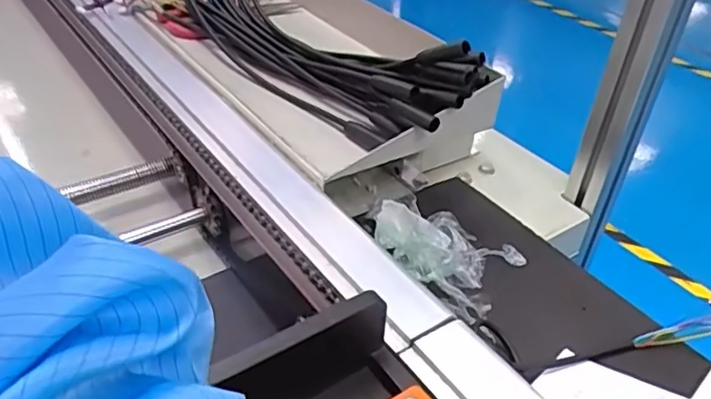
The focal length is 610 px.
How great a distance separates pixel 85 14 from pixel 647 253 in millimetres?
1363

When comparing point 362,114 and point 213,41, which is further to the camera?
point 213,41

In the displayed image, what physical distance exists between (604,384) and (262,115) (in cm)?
34.3

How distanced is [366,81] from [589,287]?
10.42 inches

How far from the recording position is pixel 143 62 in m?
0.578

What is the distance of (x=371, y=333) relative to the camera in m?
0.330

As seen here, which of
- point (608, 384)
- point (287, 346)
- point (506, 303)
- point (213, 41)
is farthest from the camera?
point (213, 41)

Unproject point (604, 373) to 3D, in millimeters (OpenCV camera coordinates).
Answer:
(188, 131, 465)

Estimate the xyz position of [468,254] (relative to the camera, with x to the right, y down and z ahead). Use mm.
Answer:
(100, 48, 541)

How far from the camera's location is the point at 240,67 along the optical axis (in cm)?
57.7

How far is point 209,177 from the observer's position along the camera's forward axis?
507 millimetres

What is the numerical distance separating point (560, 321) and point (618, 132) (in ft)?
0.670

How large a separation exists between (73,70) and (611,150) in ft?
2.114

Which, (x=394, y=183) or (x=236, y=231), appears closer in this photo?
(x=236, y=231)

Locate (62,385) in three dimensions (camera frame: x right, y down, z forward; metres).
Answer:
(-0.073, 0.047, 0.154)

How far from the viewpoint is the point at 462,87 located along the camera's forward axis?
19.08 inches

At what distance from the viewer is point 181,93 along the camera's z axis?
536mm

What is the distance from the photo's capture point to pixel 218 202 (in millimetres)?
530

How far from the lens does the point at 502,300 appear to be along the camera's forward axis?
0.526 meters

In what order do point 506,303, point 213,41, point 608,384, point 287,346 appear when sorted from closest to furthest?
point 287,346 → point 608,384 → point 506,303 → point 213,41

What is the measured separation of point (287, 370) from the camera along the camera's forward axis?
0.973 ft

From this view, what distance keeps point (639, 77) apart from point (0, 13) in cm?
88.6

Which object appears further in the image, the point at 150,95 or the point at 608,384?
the point at 150,95
